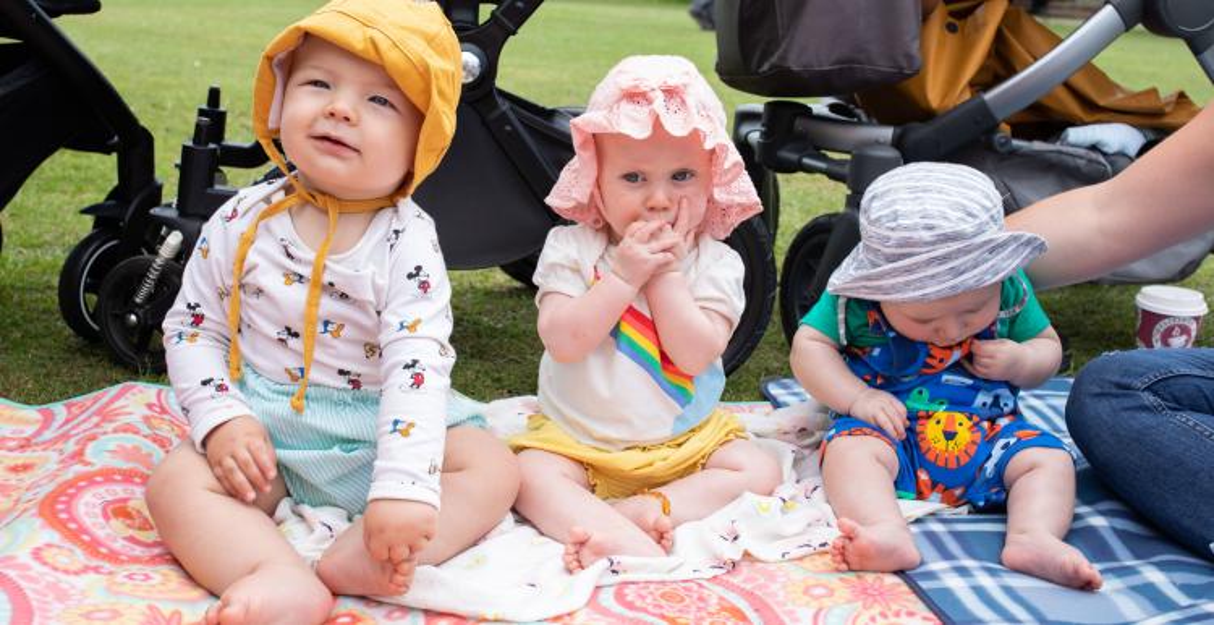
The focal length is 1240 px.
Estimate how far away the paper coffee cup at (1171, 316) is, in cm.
277.0
